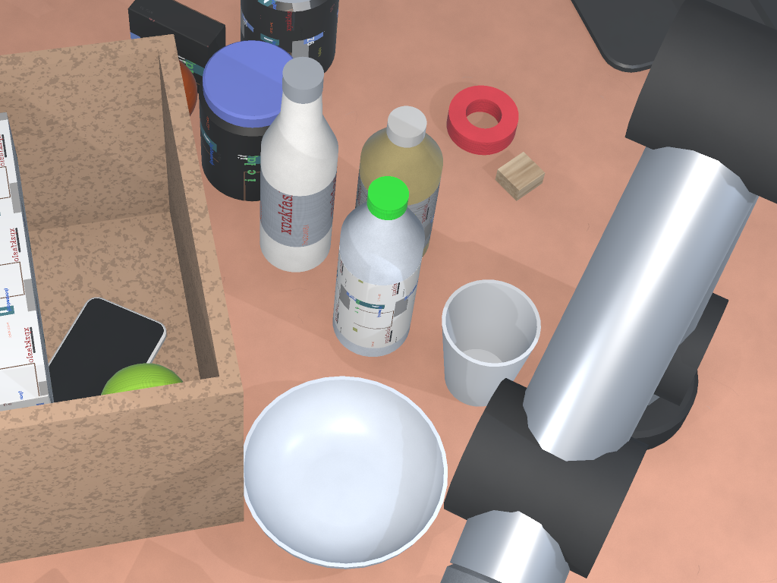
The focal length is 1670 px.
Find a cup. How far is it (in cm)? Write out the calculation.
Position in the image: (487, 337)
Opposite edges: (442, 315), (522, 365)
Size in pixels = sqrt((522 - 442)^2 + (365 - 315)^2) = 94 px
Real size: about 7.3 cm
Distance = focal length * real size / size in pixels = 1670 * 7.3 / 94 = 129.7 cm
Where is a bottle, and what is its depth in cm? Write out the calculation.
Position in the image: (378, 271)
Opposite edges: (337, 259), (419, 272)
Size in pixels = sqrt((419 - 337)^2 + (272 - 259)^2) = 83 px
Real size: about 6.3 cm
Distance = focal length * real size / size in pixels = 1670 * 6.3 / 83 = 126.8 cm
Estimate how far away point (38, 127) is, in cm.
127.4
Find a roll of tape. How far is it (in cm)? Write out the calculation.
Position in the image: (488, 105)
Opposite edges: (448, 113), (516, 127)
Size in pixels = sqrt((516 - 448)^2 + (127 - 113)^2) = 69 px
Real size: about 6.1 cm
Distance = focal length * real size / size in pixels = 1670 * 6.1 / 69 = 147.6 cm
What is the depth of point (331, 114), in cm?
148.0
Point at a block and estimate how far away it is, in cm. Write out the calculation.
Position in the image: (520, 176)
Opposite edges: (503, 187), (536, 165)
Size in pixels = sqrt((536 - 503)^2 + (187 - 165)^2) = 40 px
Real size: about 3.5 cm
Distance = focal length * real size / size in pixels = 1670 * 3.5 / 40 = 146.1 cm
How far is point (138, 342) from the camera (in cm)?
133.8
